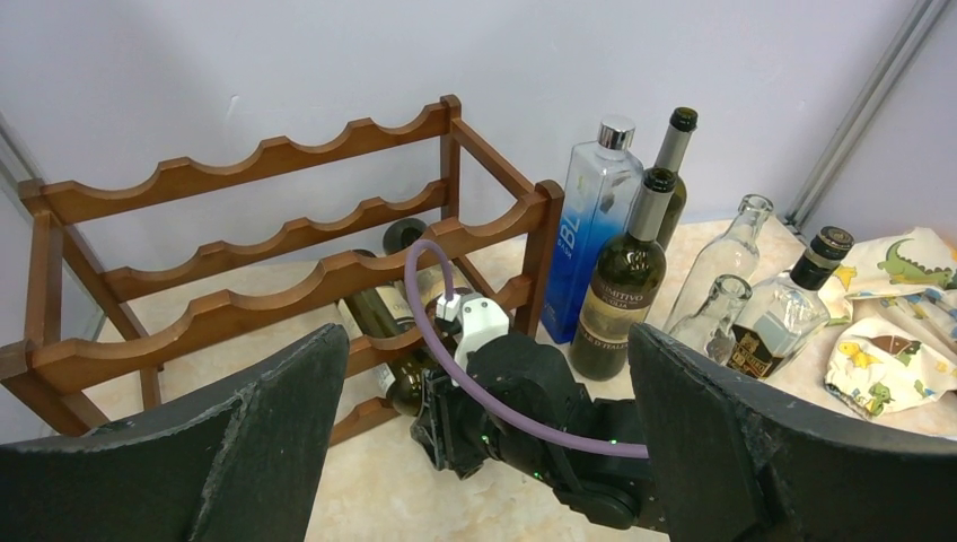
1. If the wine bottle seen at (374, 309) were moved across to the opposite side of the gripper, which way would it go in the image, right or left? Format: JSON
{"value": "right"}
2. From the wrist camera's view, if the gripper slides right, is it moving away from or toward the wine bottle seen at (374, 309)? Format: JSON
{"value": "away from"}
